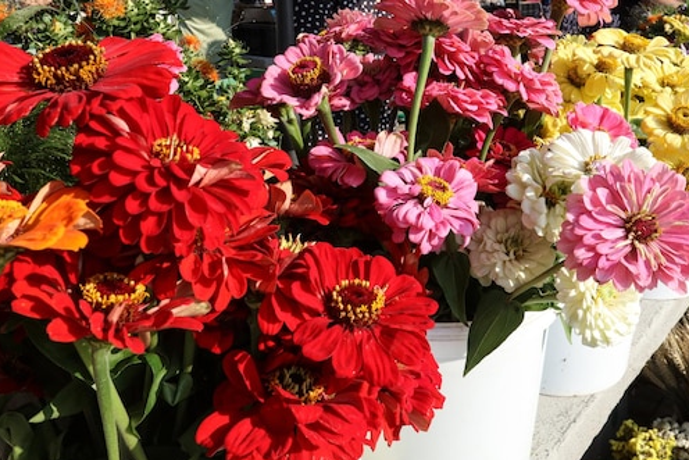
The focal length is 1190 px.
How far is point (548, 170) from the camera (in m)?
0.84
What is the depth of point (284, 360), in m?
0.72
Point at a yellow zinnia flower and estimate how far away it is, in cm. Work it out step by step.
Pixel: (634, 47)
Edge pixels: (592, 38), (675, 56)
Span in pixels = sqrt((675 - 592)^2 + (56 - 38)^2) = 85 px
Real span: about 8.0 cm
Distance from the camera = focal length * real span / span in pixels = 1190 * 8.0 / 85 = 112.0 cm
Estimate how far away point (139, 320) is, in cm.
64.8
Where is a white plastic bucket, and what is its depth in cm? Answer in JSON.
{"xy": [461, 442], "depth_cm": 98.4}
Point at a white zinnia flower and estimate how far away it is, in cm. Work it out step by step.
Pixel: (589, 154)
Edge pixels: (543, 160), (650, 152)
Span in pixels = sqrt((650 - 543)^2 + (160 - 152)^2) = 107 px
Real span: about 7.6 cm
Distance from the camera = focal length * real span / span in pixels = 1190 * 7.6 / 107 = 84.5 cm
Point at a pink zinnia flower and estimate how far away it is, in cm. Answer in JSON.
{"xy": [638, 228], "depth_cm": 76.1}
